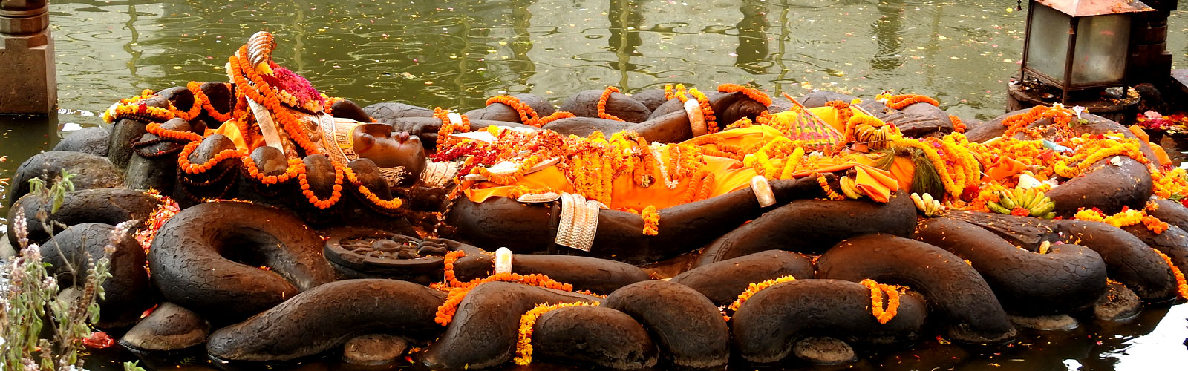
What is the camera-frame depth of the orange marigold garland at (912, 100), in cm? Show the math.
Edges: (888, 106), (937, 101)
Physical size across the view ≈ 29.8 cm
Size in the image = sqrt((937 - 888)^2 + (106 - 101)^2) = 49 px
Focal length ≈ 1110 px
Depth = focal length * physical size / size in the image = 1110 * 29.8 / 49 = 675.1 cm
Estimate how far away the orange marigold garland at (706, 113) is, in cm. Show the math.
Edges: (694, 87), (715, 132)
Physical size across the view ≈ 27.3 cm
Size in the image = sqrt((715 - 694)^2 + (132 - 87)^2) = 50 px
Depth = focal length * physical size / size in the image = 1110 * 27.3 / 50 = 606.1 cm
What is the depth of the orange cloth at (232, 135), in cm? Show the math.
Edges: (205, 129), (254, 148)
Physical size across the view ≈ 23.7 cm
Size in the image = sqrt((254 - 205)^2 + (148 - 129)^2) = 53 px
Depth = focal length * physical size / size in the image = 1110 * 23.7 / 53 = 496.4 cm
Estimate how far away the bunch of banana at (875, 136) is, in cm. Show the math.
Edges: (854, 135), (891, 135)
Physical size across the view ≈ 17.8 cm
Size in the image = 891 - 854 = 37 px
Depth = focal length * physical size / size in the image = 1110 * 17.8 / 37 = 534.0 cm
